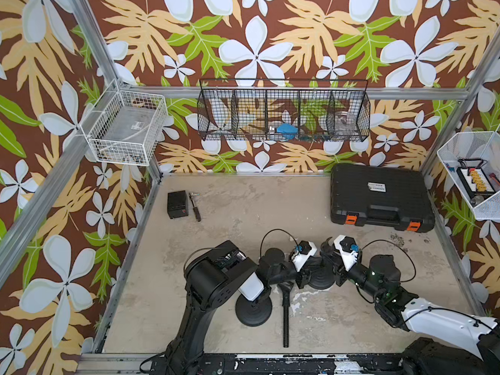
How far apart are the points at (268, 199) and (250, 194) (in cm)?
8.1
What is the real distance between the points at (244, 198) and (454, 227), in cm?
82.6
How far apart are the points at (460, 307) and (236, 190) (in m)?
0.895
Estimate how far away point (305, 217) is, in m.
1.088
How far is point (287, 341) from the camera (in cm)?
80.2
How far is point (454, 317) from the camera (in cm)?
53.0
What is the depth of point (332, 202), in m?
1.062
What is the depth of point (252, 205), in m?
1.129
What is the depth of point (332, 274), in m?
0.787
